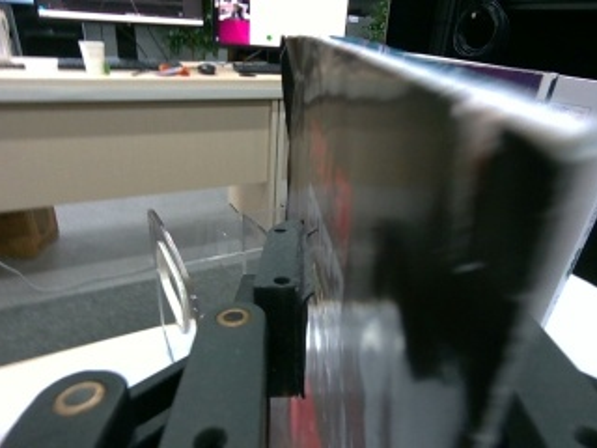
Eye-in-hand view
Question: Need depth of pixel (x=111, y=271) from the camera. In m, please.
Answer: Approximately 1.64 m.

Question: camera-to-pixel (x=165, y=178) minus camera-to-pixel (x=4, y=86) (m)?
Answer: Approximately 0.34 m.

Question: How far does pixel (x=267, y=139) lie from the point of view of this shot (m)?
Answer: Approximately 1.61 m.

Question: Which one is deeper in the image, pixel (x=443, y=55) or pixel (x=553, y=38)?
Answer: Pixel (x=443, y=55).

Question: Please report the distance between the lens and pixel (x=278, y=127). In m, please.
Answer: Approximately 1.60 m.

